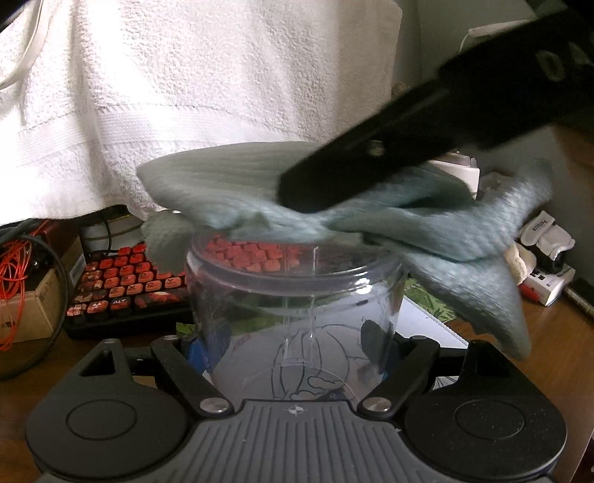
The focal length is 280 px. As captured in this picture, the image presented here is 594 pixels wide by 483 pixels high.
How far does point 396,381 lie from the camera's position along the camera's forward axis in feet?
0.23

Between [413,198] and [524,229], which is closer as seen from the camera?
[413,198]

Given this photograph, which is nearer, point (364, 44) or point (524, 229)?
point (524, 229)

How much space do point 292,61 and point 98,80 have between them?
23.9cm

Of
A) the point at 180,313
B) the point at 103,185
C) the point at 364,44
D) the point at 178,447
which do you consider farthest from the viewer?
the point at 364,44

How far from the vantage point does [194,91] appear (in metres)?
0.25

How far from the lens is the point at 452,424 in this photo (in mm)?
47

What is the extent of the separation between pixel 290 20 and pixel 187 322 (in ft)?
1.22

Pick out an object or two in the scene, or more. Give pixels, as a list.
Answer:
- grey-green waffle cloth [238, 193]
- clear plastic container [295, 312]

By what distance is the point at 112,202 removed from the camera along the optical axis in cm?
27.5

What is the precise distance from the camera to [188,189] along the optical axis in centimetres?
9.3

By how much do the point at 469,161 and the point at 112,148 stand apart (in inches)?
14.71

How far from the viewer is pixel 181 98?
9.50 inches

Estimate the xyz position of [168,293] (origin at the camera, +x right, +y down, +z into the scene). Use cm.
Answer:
(-10.8, 3.0, 21.4)

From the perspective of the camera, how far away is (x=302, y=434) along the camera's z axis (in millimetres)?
50

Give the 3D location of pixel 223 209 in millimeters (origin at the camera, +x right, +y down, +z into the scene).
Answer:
(-23, -15, 84)

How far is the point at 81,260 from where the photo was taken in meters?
0.28

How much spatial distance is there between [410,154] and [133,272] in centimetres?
26.3
